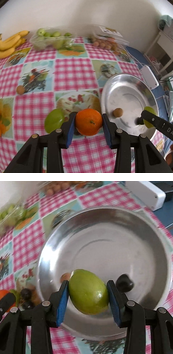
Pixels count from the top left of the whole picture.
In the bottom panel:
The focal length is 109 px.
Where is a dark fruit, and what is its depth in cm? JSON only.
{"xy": [124, 283], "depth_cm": 14.9}
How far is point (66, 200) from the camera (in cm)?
28.1
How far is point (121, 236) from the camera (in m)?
0.199
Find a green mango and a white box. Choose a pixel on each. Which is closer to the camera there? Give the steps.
Green mango: at (88, 299), depth ≈ 9.4 cm
White box: at (144, 189), depth ≈ 18.6 cm
Depths: 9.4 < 18.6
Answer: green mango
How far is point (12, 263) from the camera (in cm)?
26.0
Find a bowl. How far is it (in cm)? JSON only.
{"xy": [105, 225], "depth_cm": 21.3}
